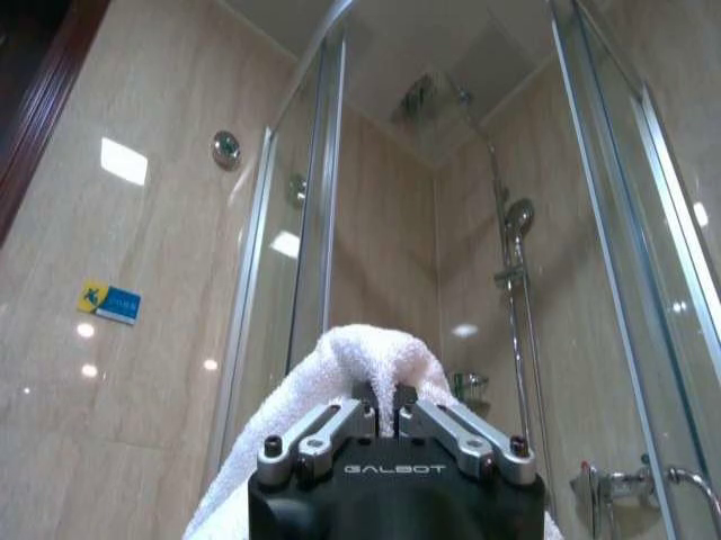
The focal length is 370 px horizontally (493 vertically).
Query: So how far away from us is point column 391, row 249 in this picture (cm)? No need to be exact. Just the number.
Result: 146
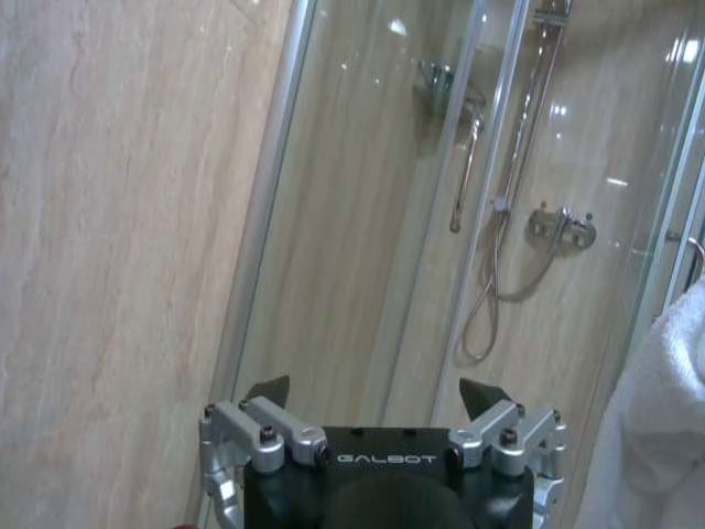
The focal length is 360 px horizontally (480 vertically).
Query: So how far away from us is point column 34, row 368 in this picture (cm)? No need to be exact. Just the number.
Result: 50
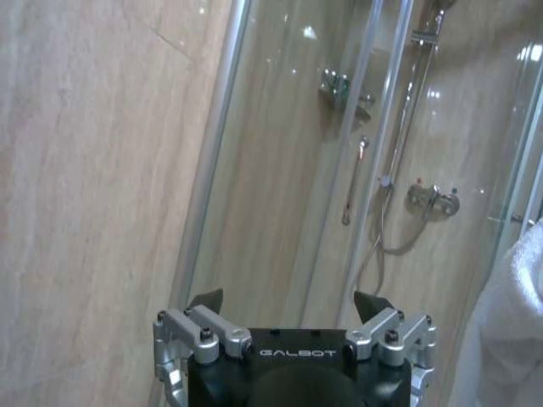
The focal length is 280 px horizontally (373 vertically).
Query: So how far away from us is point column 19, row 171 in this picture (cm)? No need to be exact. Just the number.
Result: 46
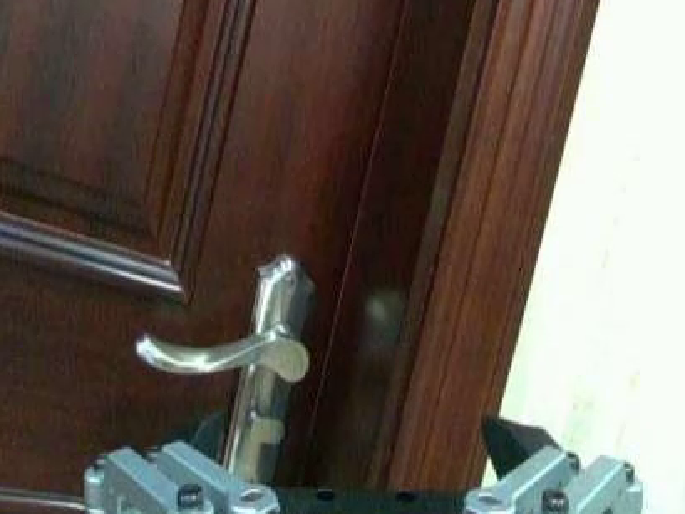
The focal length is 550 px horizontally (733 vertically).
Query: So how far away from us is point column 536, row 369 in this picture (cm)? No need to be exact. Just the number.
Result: 39
